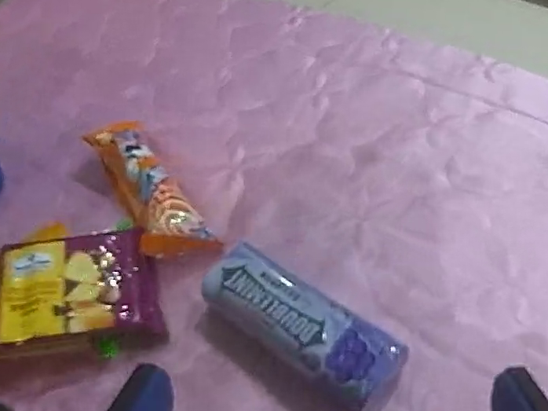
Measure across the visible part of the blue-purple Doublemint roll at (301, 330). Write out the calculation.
Physical size ≈ 2.9 cm
Opposite edges: (281, 360), (327, 294)
Size in pixels = √((327 − 281)² + (360 − 294)²) = 80 px
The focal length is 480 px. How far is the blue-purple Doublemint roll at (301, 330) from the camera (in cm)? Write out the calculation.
Distance from the camera = focal length × physical size ÷ size in pixels = 480 × 2.9 ÷ 80 = 17.4 cm
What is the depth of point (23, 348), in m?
0.165
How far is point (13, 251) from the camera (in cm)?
18.3
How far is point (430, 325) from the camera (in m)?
0.187
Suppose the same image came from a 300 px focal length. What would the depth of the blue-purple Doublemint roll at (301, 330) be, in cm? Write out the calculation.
Distance from the camera = focal length × physical size ÷ size in pixels = 300 × 2.9 ÷ 80 = 10.9 cm
